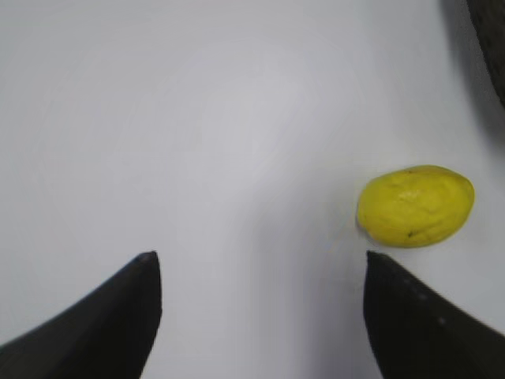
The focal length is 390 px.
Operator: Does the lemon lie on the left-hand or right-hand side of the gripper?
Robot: right
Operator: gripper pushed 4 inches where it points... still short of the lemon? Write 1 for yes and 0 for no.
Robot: 1
